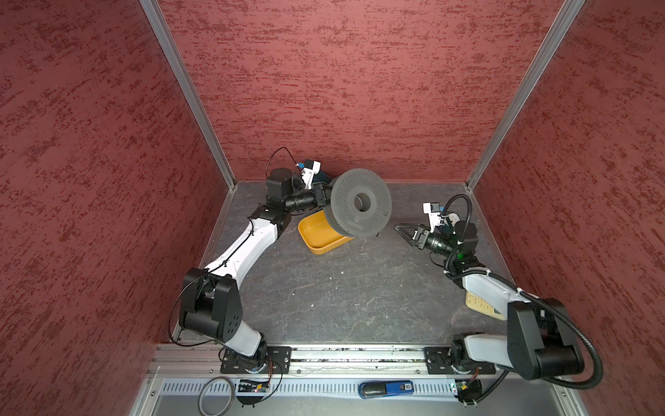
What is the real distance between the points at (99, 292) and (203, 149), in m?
0.63
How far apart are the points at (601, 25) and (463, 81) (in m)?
0.34
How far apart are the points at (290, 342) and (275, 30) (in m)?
0.97
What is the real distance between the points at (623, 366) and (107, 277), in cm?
125.1
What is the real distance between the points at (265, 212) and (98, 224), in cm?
38.2
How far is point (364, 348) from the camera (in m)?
0.80
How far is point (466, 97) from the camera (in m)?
0.93
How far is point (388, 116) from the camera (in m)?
0.98
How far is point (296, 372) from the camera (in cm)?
74.2
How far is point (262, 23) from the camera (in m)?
0.75
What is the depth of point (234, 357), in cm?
69.1
